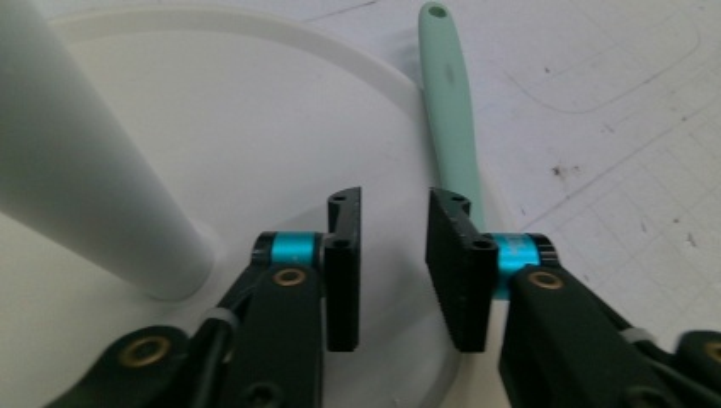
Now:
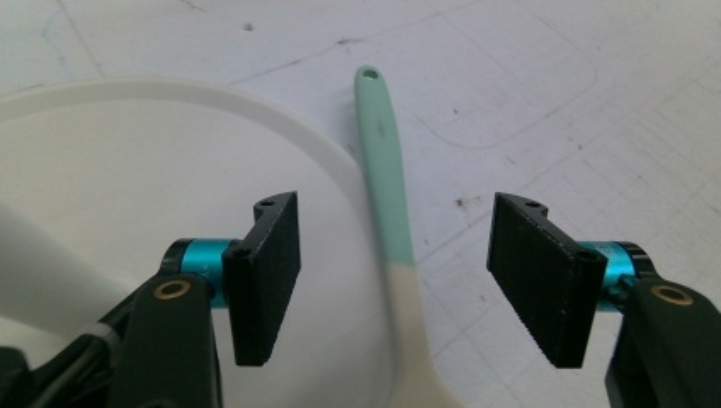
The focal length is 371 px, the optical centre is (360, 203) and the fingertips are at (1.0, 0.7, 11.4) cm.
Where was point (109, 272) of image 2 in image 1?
[196, 225]
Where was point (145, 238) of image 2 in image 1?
[226, 189]
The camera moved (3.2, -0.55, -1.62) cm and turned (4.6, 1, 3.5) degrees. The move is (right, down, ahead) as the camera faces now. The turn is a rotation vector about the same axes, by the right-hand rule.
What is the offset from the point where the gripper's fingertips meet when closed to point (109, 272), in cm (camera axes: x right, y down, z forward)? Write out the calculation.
In image 1: (196, 225)
Lens distortion: small
With the camera's turn undone = (196, 225) rotated by (-4.6, -1, -3.5) degrees = (189, 266)
Shift in x = 189 - 109 = 80 px
Pixels from centre = 189 - 360 = -171 px
Depth = (focal length * move right - pixels from centre * move ahead) / shift = (371 * 3.2 - (-171) * (-1.62)) / 80 = (1187.2 - 277.02) / 80 = 910.18 / 80 = 11.4 cm
Right of the camera = (x - centre x) * depth / focal length = (109 - 360) * 11.4 / 371 = -7.7 cm
Down from the camera = (y - centre y) * depth / focal length = (272 - 203) * 11.4 / 371 = 2.1 cm
From the fingertips = (right, down, depth) - fingertips = (-7.7, 2.1, 11.4) - (1.0, 0.7, 11.4) = (-8.7, 1.4, 0.0) cm
Would the fingertips close on that exact spot? no
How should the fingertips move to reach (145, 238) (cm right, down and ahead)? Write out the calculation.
In image 1: (226, 189)
Lens distortion: small
With the camera's turn undone = (226, 189) rotated by (-4.6, -1, -3.5) degrees = (219, 227)
Shift in x = 219 - 145 = 74 px
Pixels from centre = 219 - 360 = -141 px
Depth = (focal length * move right - pixels from centre * move ahead) / shift = (371 * 3.2 - (-141) * (-1.62)) / 74 = (1187.2 - 228.42) / 74 = 958.78 / 74 = 13.0 cm
Right of the camera = (x - centre x) * depth / focal length = (145 - 360) * 13.0 / 371 = -7.5 cm
Down from the camera = (y - centre y) * depth / focal length = (238 - 203) * 13.0 / 371 = 1.2 cm
From the fingertips = (right, down, depth) - fingertips = (-7.5, 1.2, 13.0) - (1.0, 0.7, 11.4) = (-8.5, 0.5, 1.6) cm
Would the fingertips close on that exact spot? no
